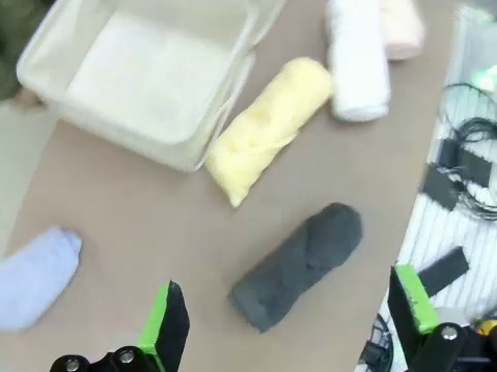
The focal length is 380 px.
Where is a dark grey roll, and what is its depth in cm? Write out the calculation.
Position in the image: (321, 245)
Endpoints: (244, 315), (355, 211)
Apparent size = √((355 - 244)² + (315 - 211)²) = 152 px
Actual size ≈ 20.3 cm
Distance from the camera = focal length · actual size / apparent size = 380 · 20.3 / 152 = 50.8 cm
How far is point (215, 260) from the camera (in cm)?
54.5
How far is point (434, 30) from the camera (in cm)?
62.3
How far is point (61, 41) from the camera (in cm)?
50.4
